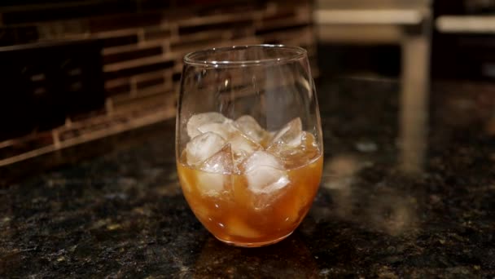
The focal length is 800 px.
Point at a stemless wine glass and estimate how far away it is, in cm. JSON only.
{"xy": [249, 141], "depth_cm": 48.5}
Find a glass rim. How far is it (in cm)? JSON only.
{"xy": [245, 62], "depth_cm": 45.0}
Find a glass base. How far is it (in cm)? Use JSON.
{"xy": [254, 243], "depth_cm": 48.3}
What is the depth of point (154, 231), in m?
0.518
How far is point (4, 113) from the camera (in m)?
0.625
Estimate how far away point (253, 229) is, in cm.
47.1
